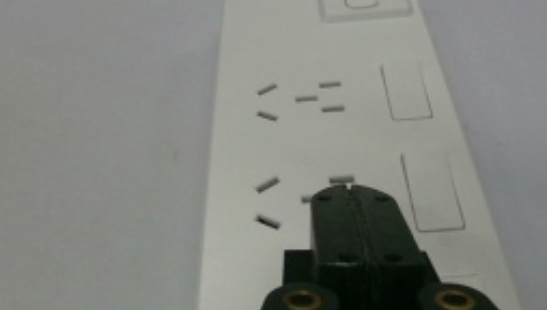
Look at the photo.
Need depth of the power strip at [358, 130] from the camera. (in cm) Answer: 15.7 cm
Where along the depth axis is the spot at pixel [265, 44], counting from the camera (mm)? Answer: 193 mm
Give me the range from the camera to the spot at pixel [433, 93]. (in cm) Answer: 16.3 cm
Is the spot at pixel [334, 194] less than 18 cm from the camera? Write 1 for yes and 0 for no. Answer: 1
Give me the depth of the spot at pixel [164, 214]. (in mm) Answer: 174 mm
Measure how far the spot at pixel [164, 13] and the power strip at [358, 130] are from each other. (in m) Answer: 0.148 m
